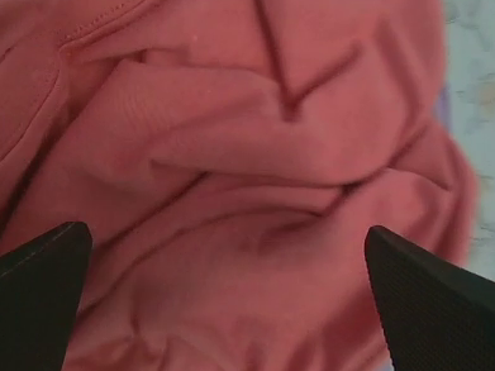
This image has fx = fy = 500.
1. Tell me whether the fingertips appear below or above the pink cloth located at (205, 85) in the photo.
below
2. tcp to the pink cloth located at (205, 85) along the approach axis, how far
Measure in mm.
46
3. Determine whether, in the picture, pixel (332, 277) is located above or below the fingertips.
below
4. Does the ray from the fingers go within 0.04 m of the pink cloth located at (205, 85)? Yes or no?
yes
